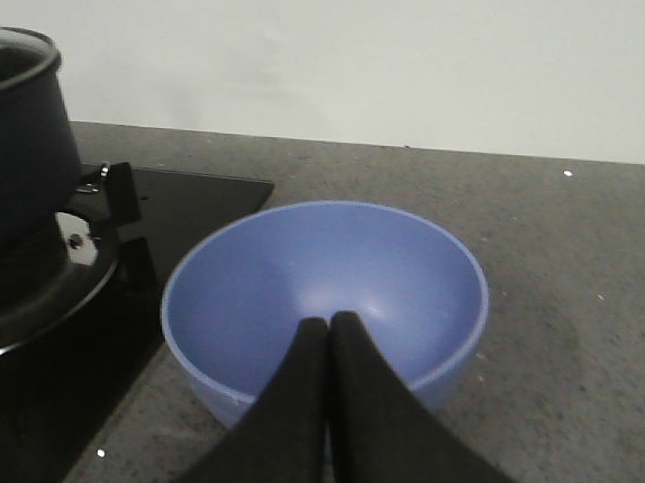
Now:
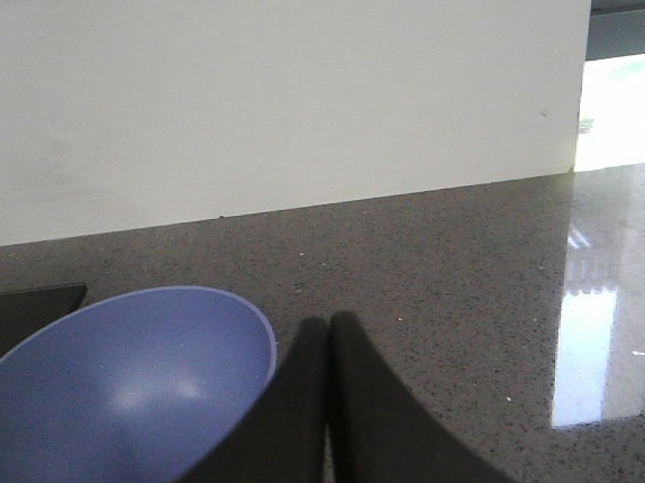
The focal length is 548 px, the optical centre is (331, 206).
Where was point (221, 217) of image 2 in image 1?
[407, 147]
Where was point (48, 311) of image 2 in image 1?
[239, 200]
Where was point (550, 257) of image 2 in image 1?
out of view
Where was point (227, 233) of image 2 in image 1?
[411, 163]
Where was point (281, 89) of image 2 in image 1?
[507, 18]
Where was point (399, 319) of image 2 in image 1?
[599, 298]
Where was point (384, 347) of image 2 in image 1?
[579, 323]
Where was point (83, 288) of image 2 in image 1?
[271, 186]
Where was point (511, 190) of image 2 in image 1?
out of view
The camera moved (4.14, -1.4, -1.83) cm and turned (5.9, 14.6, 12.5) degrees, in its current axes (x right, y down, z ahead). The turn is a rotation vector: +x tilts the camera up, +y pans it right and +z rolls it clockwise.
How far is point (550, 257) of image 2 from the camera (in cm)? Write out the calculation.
Match in image 1: out of view, so can't triangulate
Estimated depth: about 45.2 cm
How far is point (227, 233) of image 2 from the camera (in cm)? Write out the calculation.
Match in image 1: (411, 163)
Lens distortion: small
Without the rotation = (411, 163) rotated by (-5.9, -14.6, -12.5) degrees = (267, 218)
Parallax in x = 267 - 227 = 40 px
Pixels from centre = 267 - 331 = -64 px
Depth = (focal length * move right - pixels from centre * move ahead) / parallax = (548 * 4.14 - (-64) * (-1.83)) / 40 = (2268.72 - 117.12) / 40 = 2151.6 / 40 = 53.8 cm
